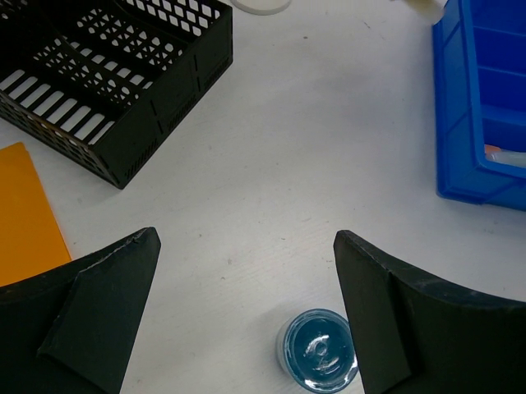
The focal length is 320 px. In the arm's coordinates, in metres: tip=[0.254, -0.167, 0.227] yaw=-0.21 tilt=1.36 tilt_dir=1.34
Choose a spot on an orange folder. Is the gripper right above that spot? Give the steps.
Orange folder: at (34, 248)
Going straight down, the gripper lands at: (236, 307)
Offset right in the image ≈ -0.222 m
Offset up in the image ≈ 0.057 m
Image right, in the arm's axes = (cos(yaw), sin(yaw)) = (cos(-0.21), sin(-0.21)) = (0.978, -0.208)
Image up, in the arm's axes = (-sin(yaw), cos(yaw)) = (0.208, 0.978)
Move = offset right × image right + offset up × image up = -0.222 × (0.978, -0.208) + 0.057 × (0.208, 0.978) = (-0.205, 0.102) m
Goal = tip + move = (0.254, -0.167) + (-0.205, 0.102) = (0.049, -0.065) m
Length of the move = √((-0.205)² + 0.102²) = 0.229 m
Lined up (within 0.02 m)? 0.229 ≥ 0.02, so no
